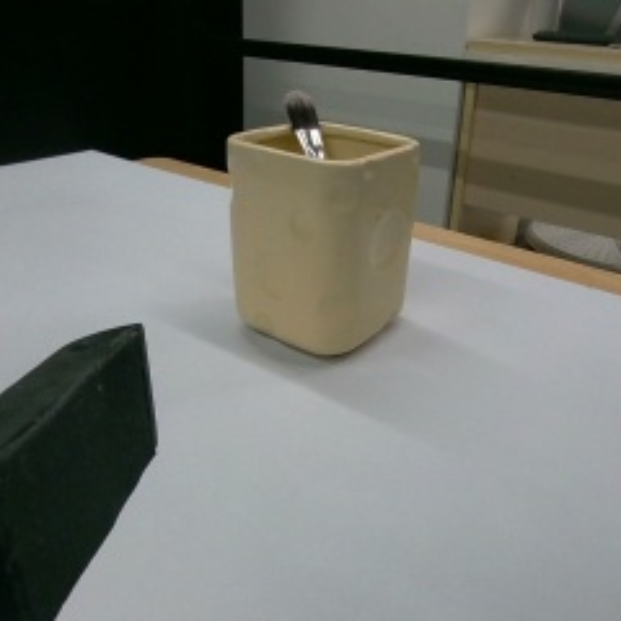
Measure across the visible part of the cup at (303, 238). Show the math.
True size ≈ 9.6 cm
Opposite edges: (231, 238), (410, 238)
Apparent size = 410 − 231 = 179 px
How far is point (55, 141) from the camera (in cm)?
137.3
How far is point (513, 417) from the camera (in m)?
0.27
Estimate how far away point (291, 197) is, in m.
0.27
